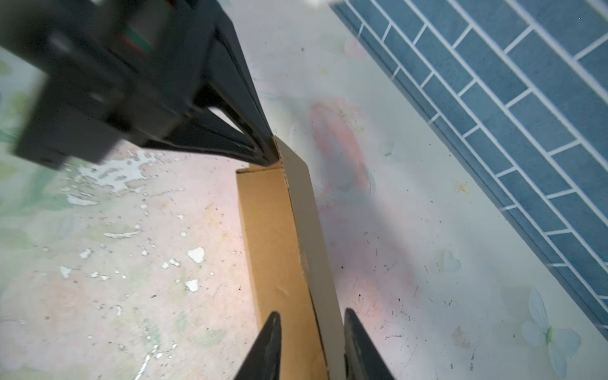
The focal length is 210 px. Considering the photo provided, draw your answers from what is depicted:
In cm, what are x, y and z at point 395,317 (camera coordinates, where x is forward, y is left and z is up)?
(30.9, -12.4, -15.9)

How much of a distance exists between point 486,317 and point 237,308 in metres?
0.377

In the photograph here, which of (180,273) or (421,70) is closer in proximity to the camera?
(180,273)

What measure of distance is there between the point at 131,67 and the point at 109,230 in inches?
11.87

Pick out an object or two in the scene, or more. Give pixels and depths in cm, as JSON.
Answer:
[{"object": "box", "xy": [272, 237], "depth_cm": 14.9}]

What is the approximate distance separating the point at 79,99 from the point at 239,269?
25.3cm

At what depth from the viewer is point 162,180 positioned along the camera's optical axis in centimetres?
30.2

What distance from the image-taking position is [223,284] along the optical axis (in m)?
0.279

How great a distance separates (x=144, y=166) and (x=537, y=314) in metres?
0.653

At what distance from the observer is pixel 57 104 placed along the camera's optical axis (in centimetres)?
6.4

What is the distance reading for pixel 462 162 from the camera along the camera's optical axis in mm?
430

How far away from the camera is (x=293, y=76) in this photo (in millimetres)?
401

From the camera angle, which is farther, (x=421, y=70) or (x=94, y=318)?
(x=421, y=70)

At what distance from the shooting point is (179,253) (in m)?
0.280

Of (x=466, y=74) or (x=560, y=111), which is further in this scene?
(x=466, y=74)

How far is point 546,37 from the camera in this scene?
0.277 metres

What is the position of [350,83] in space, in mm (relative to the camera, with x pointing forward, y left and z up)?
(421, -81, 213)

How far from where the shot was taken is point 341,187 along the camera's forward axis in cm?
35.2
